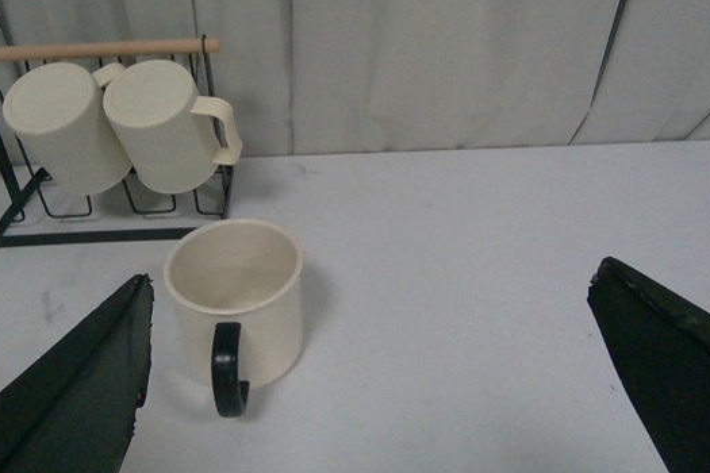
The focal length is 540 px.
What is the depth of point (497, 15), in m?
0.534
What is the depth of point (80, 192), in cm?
48.2
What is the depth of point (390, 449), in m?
0.335
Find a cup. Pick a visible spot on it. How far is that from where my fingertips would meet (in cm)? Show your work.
Where the fingertips would meet: pixel (348, 277), depth ≈ 10.0 cm
Cup: pixel (231, 275), depth ≈ 43.2 cm
Forward = object depth - fingertip depth = 43.2 - 10.0 = 33.2 cm
Right of the fingertips ≈ -6.7 cm
Down from the fingertips ≈ 7.3 cm
Total distance = √(forward² + right² + down²) = √(33.2² + (-6.7)² + 7.3²) = 34.6 cm
